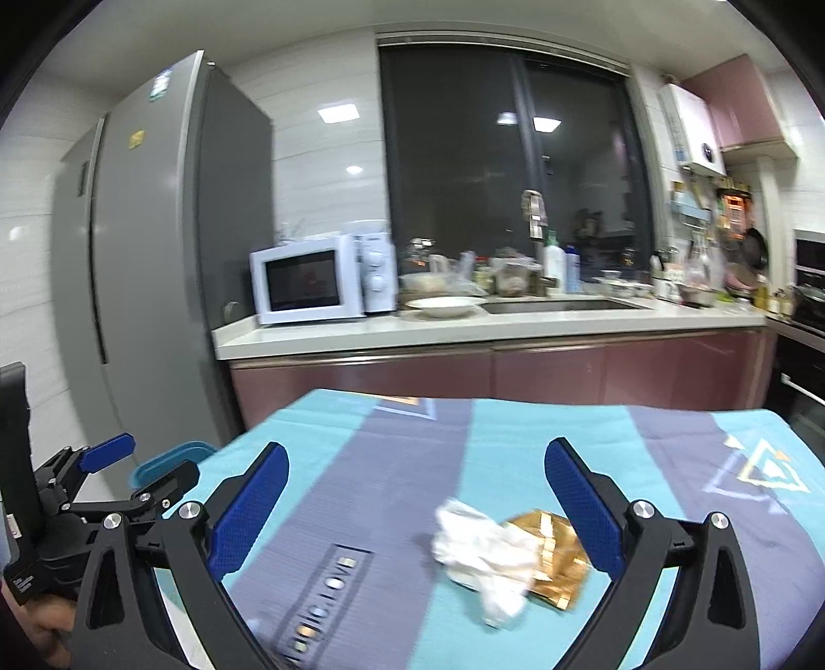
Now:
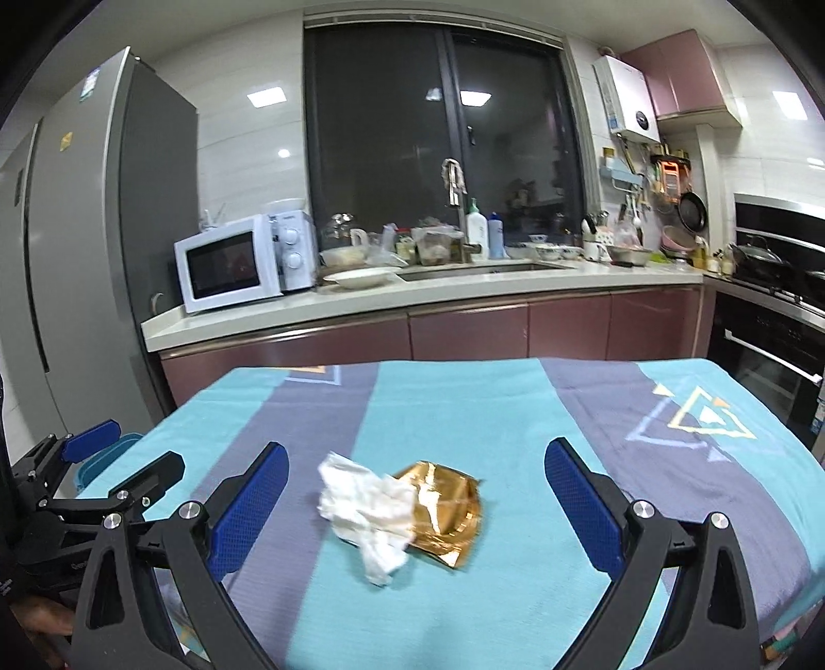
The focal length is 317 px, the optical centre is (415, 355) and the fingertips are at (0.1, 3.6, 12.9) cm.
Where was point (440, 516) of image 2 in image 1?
[553, 562]
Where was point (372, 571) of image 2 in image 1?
[492, 615]
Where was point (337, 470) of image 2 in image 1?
[455, 516]
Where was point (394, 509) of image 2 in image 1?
[516, 557]
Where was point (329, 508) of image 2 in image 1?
[447, 553]
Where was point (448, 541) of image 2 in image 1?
[558, 585]
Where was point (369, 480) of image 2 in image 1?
[488, 527]
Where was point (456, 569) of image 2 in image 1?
[564, 611]
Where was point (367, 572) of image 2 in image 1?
[487, 616]
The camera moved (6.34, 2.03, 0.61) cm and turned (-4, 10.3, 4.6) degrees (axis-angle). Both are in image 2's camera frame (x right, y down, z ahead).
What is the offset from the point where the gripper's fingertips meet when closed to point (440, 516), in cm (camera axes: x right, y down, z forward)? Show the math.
Same point in image 1: (553, 562)
Lens distortion: too large to triangulate
Depth ≈ 21.0 cm
Right of the camera ≈ 1.8 cm
Down from the camera ≈ 11.7 cm
Offset = (right, down, depth) − fingertips = (1.8, 11.7, 21.0) − (0.1, 3.6, 12.9) = (1.7, 8.1, 8.1) cm
If I closed now, would that point be between the fingertips? no
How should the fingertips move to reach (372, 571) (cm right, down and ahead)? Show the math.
Same point in image 1: (492, 615)
Lens distortion: too large to triangulate
Depth ≈ 17.2 cm
Right of the camera ≈ -2.9 cm
Down from the camera ≈ 14.2 cm
Offset = (right, down, depth) − fingertips = (-2.9, 14.2, 17.2) − (0.1, 3.6, 12.9) = (-3.0, 10.6, 4.3) cm
If I closed now, would that point be between the fingertips? no
